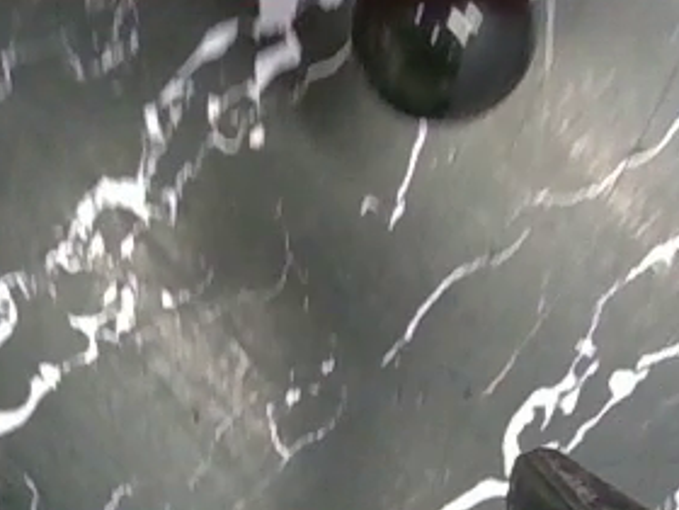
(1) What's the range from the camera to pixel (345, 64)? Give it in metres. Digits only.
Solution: 0.286
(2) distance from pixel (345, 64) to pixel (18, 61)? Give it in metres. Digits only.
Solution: 0.088
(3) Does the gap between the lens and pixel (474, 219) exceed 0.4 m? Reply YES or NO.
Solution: NO
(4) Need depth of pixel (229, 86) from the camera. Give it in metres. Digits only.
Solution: 0.287
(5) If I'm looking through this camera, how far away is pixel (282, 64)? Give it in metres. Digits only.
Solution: 0.286
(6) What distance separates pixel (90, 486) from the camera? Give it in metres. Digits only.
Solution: 0.302
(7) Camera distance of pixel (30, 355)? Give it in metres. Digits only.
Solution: 0.296
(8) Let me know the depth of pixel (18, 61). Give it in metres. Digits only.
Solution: 0.285
